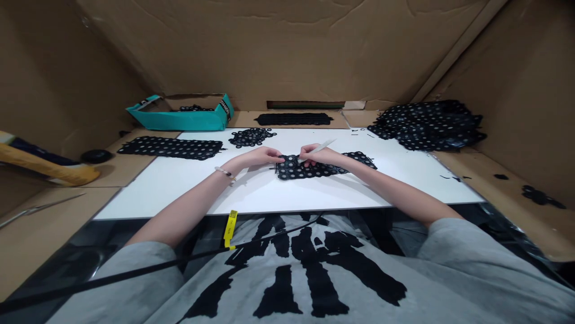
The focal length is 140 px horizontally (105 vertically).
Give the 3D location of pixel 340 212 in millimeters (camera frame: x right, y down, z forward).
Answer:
(146, 210, 438)

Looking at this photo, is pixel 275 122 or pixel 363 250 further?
pixel 275 122

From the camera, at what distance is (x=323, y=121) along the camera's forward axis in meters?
0.610

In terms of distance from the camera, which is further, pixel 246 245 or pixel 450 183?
pixel 450 183

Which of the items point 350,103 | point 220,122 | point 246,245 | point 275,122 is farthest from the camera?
point 350,103

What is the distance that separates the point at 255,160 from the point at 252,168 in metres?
0.070

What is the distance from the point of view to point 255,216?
43.0 centimetres

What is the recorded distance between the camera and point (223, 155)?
45.3cm

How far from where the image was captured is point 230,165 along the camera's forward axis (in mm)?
317

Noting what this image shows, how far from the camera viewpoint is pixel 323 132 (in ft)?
1.859

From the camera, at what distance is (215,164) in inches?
17.00

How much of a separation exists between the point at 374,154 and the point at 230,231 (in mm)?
475

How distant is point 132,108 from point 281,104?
20.57 inches

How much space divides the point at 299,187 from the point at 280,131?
317 mm

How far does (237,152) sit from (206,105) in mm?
367

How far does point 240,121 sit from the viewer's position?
0.607 metres

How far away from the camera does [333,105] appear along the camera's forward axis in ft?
2.330

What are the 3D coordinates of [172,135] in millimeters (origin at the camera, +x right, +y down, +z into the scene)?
(-430, -119, 518)

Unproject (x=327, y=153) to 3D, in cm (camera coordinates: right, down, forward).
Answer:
(8.1, -1.9, 33.4)

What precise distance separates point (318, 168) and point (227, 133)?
0.376 metres

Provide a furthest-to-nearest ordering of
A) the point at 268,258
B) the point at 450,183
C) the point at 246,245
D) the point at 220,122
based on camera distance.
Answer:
the point at 220,122, the point at 450,183, the point at 246,245, the point at 268,258

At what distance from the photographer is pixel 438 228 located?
244 millimetres

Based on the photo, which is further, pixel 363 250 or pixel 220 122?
pixel 220 122
